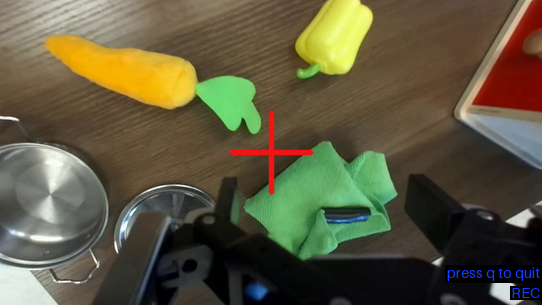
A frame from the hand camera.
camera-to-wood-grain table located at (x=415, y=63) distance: 30.1 centimeters
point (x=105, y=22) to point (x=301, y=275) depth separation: 16.1 centimeters
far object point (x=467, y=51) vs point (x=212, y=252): point (x=467, y=51)
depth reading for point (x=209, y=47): 25.9 centimeters
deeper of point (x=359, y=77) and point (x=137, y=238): point (x=359, y=77)
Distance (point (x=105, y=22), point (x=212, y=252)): 21.9 centimeters
